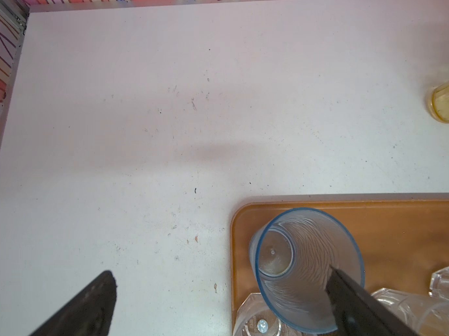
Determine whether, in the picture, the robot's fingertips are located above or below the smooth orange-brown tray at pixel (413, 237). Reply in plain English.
In the picture, the robot's fingertips are below the smooth orange-brown tray at pixel (413, 237).

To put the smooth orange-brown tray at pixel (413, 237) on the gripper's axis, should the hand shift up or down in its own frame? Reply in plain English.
Move the gripper down.

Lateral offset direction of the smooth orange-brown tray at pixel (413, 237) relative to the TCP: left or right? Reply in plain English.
Easy: right.

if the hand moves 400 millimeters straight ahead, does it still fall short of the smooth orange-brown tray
No

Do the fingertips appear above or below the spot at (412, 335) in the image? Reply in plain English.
In the image, the fingertips are above the spot at (412, 335).

